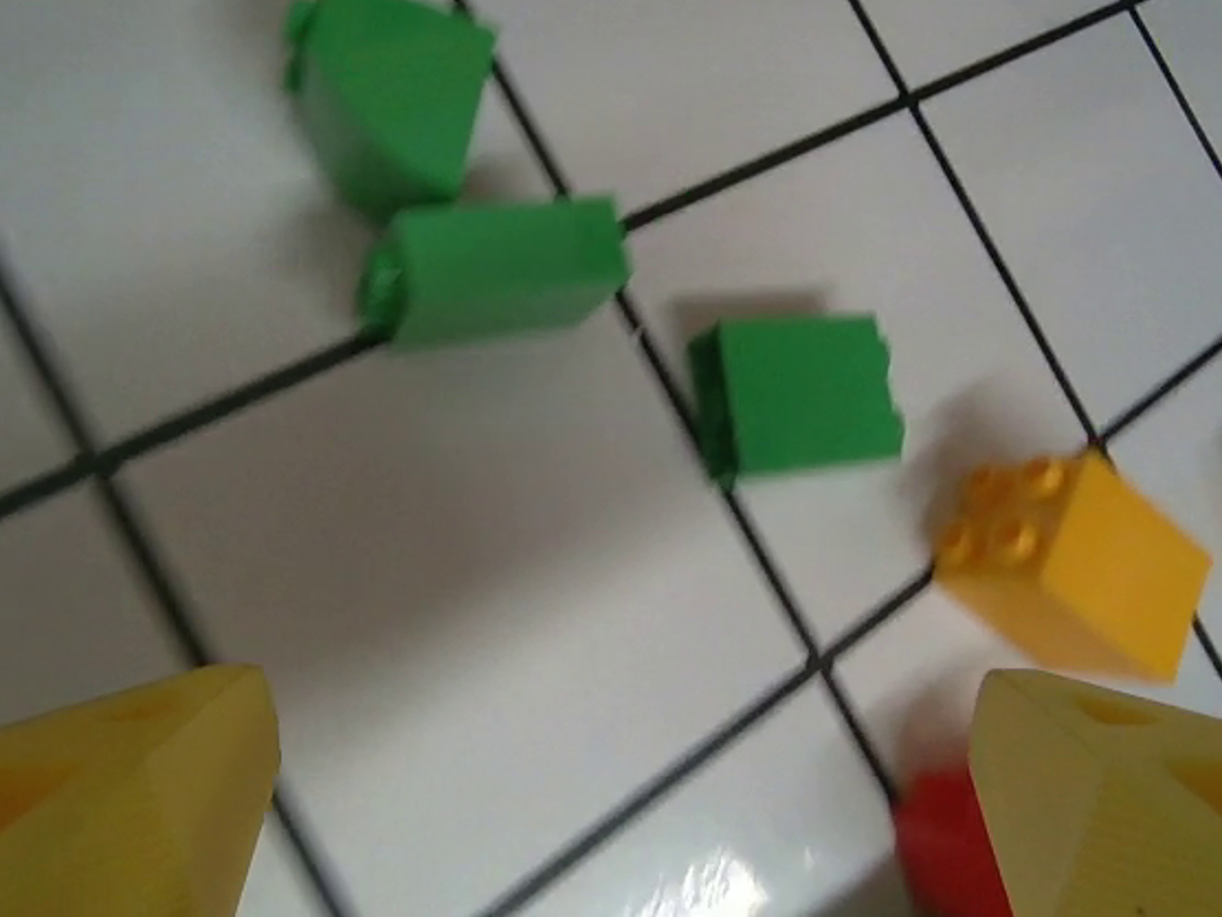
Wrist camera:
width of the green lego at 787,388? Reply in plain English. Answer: Measured across, the green lego at 787,388 comes to 4 centimetres.
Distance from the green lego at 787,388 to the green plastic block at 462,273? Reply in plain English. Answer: Going straight from the green plastic block at 462,273 to the green lego at 787,388 covers 7 centimetres.
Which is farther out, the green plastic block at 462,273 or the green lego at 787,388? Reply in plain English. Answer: Out of the green plastic block at 462,273 and the green lego at 787,388, the one further from the camera is the green lego.
